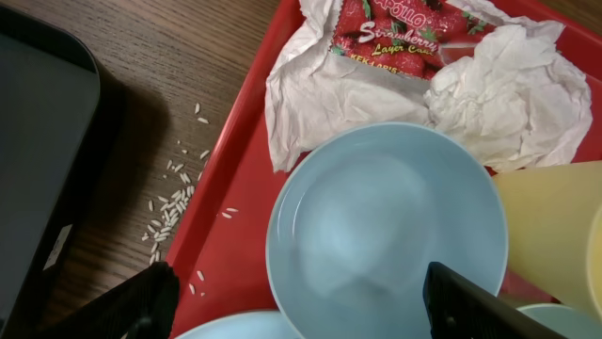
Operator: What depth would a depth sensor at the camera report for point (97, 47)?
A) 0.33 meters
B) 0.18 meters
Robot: B) 0.18 meters
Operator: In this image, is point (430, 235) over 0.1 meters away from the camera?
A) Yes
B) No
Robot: A) Yes
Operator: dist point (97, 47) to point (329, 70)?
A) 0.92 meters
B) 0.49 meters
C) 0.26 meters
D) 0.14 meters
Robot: D) 0.14 meters
